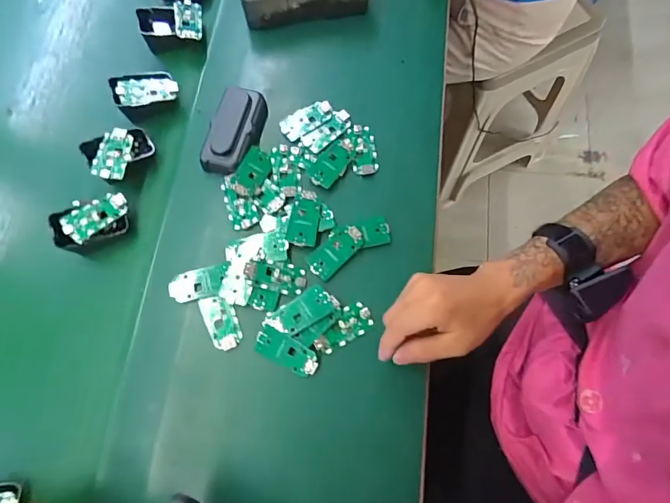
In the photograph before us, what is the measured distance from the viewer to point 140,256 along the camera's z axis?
0.468 meters

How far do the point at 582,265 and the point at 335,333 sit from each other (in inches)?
9.90

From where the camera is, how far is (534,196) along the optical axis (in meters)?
1.220

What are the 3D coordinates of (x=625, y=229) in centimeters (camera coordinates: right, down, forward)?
(28.0, -2.1, 39.8)

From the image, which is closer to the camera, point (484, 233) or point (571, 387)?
point (571, 387)

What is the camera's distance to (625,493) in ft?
0.995

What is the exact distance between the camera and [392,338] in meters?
0.368

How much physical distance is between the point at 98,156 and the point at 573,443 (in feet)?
1.993

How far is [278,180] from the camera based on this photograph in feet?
1.520

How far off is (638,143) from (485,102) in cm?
94.3

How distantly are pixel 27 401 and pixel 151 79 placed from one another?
2.601ft

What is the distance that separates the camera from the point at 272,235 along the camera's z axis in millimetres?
434

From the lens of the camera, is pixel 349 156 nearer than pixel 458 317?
No

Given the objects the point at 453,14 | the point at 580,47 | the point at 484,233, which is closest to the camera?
the point at 453,14

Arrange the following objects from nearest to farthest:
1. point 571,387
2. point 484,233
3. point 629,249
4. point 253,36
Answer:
1. point 629,249
2. point 571,387
3. point 253,36
4. point 484,233

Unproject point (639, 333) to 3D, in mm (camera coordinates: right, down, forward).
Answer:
(248, 67, 335)

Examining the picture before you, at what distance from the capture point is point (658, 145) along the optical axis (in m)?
0.393

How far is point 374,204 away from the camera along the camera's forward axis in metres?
0.459

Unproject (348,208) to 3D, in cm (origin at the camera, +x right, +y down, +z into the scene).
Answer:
(1.5, -4.7, 45.3)

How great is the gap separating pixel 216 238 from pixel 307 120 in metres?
0.176

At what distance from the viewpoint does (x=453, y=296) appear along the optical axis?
14.20 inches

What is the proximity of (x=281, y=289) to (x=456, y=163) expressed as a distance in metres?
0.784
